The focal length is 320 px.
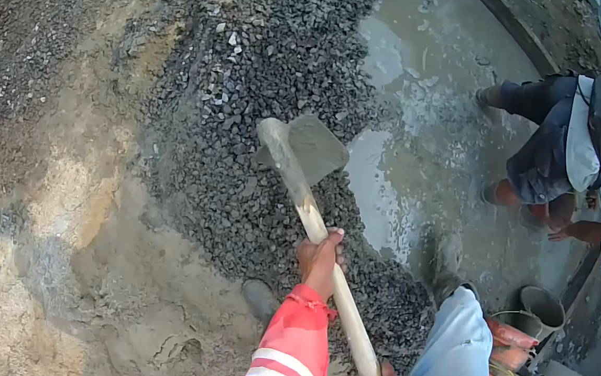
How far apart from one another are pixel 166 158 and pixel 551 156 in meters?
1.30

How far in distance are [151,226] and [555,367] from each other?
267.4cm

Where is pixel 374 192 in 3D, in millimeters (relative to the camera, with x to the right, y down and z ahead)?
(273, 15, 1177)

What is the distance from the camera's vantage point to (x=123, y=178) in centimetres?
124.4

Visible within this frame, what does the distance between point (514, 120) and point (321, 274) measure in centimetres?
142.9

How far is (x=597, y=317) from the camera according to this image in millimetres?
1734

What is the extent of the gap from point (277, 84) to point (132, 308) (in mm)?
929

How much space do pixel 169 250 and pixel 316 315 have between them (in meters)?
0.91

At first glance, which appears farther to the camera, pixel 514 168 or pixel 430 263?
pixel 430 263

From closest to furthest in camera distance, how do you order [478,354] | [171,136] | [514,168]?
[478,354]
[514,168]
[171,136]

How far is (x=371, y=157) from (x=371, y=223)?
9.66 inches

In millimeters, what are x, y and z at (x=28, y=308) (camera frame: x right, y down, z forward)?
(-1303, 486, 1032)

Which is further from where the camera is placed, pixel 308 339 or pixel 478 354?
pixel 478 354

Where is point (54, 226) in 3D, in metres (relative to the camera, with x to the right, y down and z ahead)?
(-1.071, 0.112, 1.091)

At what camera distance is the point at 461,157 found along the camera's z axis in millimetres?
1263

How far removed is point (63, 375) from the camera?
96.1 cm

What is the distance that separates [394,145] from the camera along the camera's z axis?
3.978 feet

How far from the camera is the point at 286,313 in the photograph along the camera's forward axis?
0.45 m

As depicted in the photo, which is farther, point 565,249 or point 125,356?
point 565,249

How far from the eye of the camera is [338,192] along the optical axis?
1.08 m

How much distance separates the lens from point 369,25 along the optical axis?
1.24m

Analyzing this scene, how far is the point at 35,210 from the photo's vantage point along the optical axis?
1.11 meters

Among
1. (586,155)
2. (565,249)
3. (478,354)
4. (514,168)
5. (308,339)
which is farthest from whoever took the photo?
(565,249)
